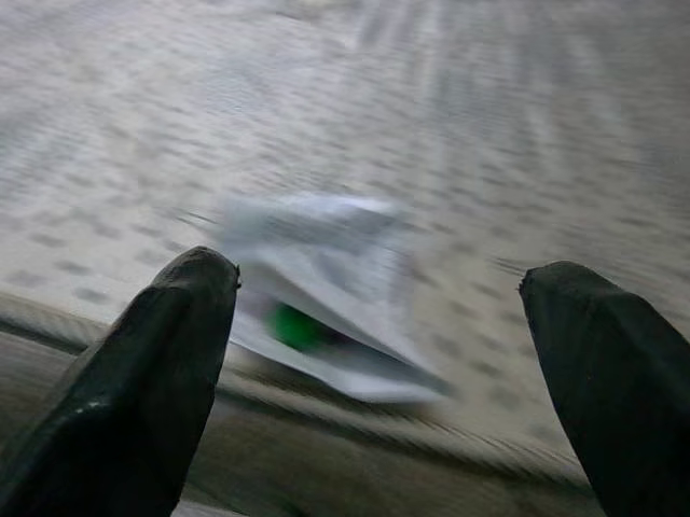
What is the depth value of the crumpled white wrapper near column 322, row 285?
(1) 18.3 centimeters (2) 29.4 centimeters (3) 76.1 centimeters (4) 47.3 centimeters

1

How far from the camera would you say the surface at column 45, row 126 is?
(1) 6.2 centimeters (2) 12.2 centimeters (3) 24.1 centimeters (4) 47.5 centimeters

3

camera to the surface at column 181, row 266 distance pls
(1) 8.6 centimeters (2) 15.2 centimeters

1

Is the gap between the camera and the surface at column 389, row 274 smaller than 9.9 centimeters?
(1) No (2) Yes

1

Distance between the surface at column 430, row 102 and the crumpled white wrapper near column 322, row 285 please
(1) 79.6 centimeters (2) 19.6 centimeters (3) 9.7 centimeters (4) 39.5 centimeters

2

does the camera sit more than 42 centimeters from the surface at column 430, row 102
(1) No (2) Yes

1

